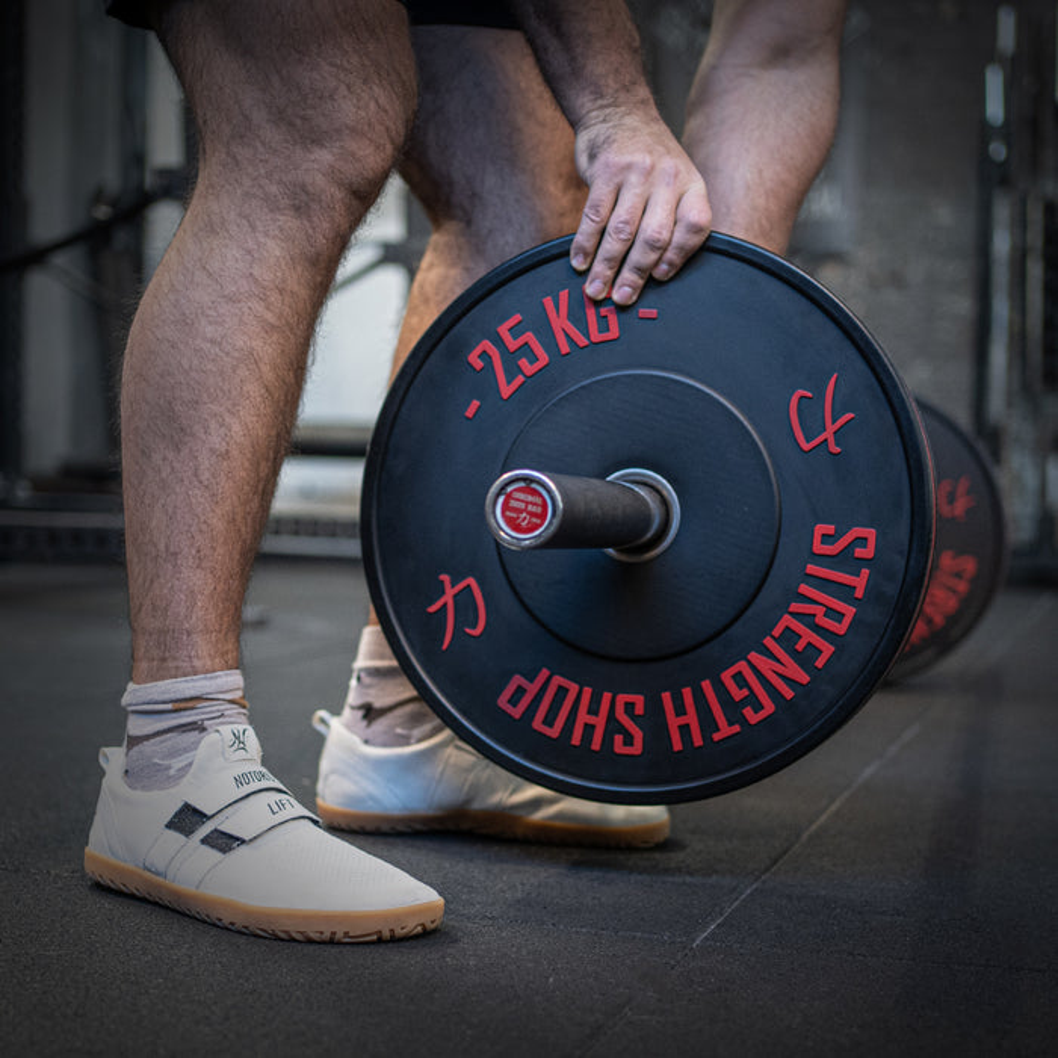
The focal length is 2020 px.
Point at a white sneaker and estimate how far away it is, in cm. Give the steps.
Position in the image: (245, 854)
Edges: (100, 800), (439, 924)
Span in pixels = √((439 - 100)² + (924 - 800)²) = 361 px
Actual span ≈ 27.4 cm
Distance from the camera = focal length · actual span / span in pixels = 2020 · 27.4 / 361 = 153.3 cm
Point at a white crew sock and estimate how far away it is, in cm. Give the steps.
Position in the image: (176, 724)
Edges: (126, 770), (238, 670)
Span in pixels = √((238 - 126)² + (770 - 670)²) = 150 px
Actual span ≈ 11.7 cm
Distance from the camera = focal length · actual span / span in pixels = 2020 · 11.7 / 150 = 157.6 cm
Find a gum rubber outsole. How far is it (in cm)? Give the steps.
Position in the image: (266, 915)
Edges: (88, 875), (436, 927)
Span in pixels = √((436 - 88)² + (927 - 875)²) = 352 px
Actual span ≈ 26.0 cm
Distance from the camera = focal length · actual span / span in pixels = 2020 · 26.0 / 352 = 149.2 cm
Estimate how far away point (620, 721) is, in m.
1.61
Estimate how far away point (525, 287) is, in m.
1.66
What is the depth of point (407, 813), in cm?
180.9
